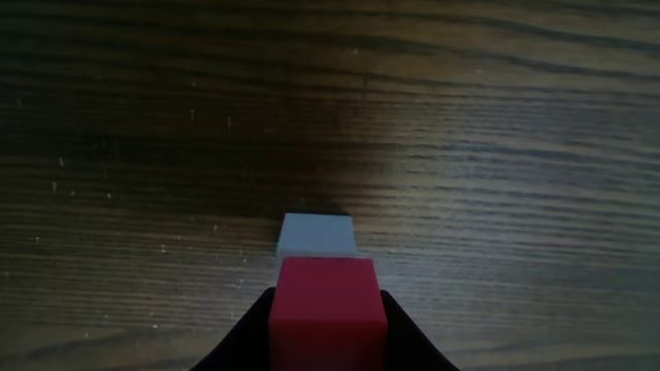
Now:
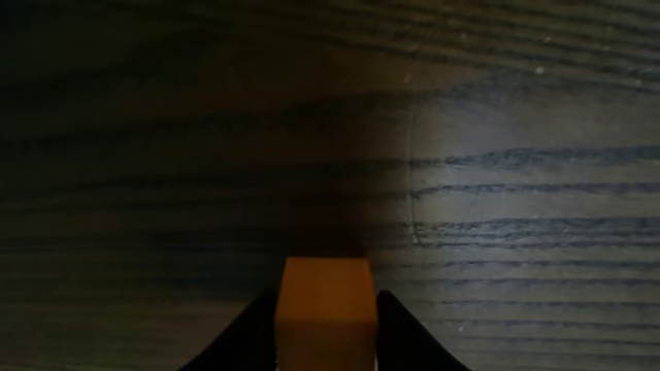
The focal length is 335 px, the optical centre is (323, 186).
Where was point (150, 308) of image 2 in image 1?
out of view
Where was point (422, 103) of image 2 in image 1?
[88, 342]
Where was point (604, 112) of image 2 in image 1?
[184, 339]
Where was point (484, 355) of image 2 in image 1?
out of view
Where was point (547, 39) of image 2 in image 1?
[136, 313]
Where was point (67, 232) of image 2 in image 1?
out of view
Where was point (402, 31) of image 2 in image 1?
[62, 315]
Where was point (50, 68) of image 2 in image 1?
out of view
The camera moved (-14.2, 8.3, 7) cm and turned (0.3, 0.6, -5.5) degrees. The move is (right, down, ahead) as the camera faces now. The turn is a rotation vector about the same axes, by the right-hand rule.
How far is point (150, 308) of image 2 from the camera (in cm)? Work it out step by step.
Same point in image 1: out of view, so can't triangulate
Depth by eye ~ 10.7 cm
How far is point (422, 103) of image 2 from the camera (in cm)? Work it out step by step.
Same point in image 1: (88, 342)
Lens distortion: small
Corrected for the turn = (88, 342) rotated by (-0.3, -0.6, 5.5) degrees = (68, 322)
Shift in x = 68 - 422 = -354 px
Pixels from centre = 68 - 323 = -255 px
Depth = (focal length * move right - pixels from centre * move ahead) / shift = (335 * (-14.2) - (-255) * 7) / (-354) = (-4757 - (-1785)) / (-354) = -2972 / (-354) = 8.4 cm
